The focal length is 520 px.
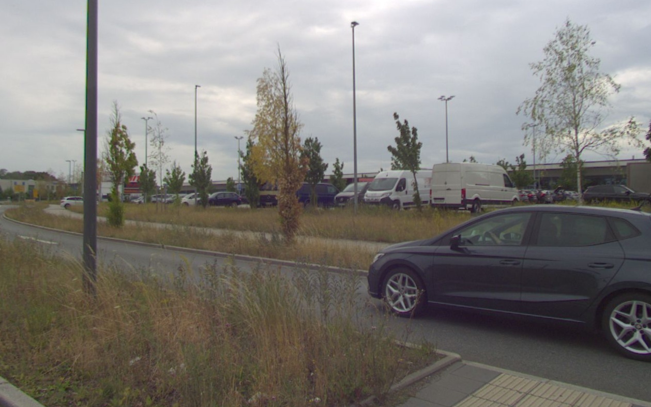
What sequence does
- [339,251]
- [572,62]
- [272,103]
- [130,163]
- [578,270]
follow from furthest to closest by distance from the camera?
[272,103], [130,163], [572,62], [339,251], [578,270]

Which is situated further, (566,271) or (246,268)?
(246,268)

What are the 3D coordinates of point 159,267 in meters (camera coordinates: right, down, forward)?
(-3.64, 1.35, 11.18)

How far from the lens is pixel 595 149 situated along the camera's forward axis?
627 inches

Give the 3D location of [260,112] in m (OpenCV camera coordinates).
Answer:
(-3.09, -4.13, 24.02)

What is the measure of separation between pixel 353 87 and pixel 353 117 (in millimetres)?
1688

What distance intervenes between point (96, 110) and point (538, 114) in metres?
13.8

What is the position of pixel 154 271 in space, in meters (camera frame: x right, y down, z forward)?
(-3.52, 1.35, 10.50)

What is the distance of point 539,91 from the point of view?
16.7 meters

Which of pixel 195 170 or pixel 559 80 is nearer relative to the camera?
pixel 559 80

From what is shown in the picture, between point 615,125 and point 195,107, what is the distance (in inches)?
1417

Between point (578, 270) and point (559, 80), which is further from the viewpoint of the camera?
point (559, 80)

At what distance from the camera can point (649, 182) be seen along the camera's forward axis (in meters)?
37.4

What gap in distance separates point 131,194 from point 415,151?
54038mm

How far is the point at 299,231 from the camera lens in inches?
511

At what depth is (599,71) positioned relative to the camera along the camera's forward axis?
1610 centimetres

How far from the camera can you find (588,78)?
16218 mm

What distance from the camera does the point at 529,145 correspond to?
17073 mm

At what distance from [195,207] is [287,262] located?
111ft

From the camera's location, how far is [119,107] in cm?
2147

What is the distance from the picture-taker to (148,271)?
34.3ft

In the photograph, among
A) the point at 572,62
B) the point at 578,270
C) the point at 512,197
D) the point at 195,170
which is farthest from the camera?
the point at 195,170

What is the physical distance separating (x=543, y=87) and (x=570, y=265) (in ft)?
42.3
